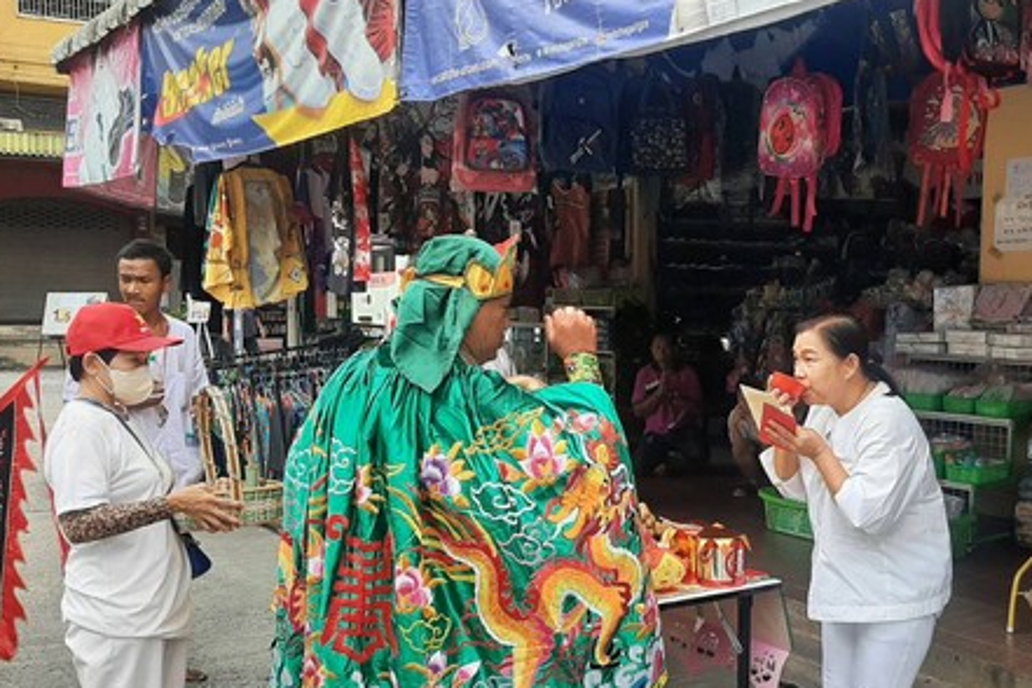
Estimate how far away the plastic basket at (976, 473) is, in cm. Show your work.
Opposite edges: (944, 475), (1009, 472)
Real size ≈ 35.1 cm
Size in the image = √((1009 - 944)² + (475 - 472)²) = 65 px
Focal length ≈ 1130 px
Depth = focal length · real size / size in the image = 1130 · 35.1 / 65 = 610.2 cm
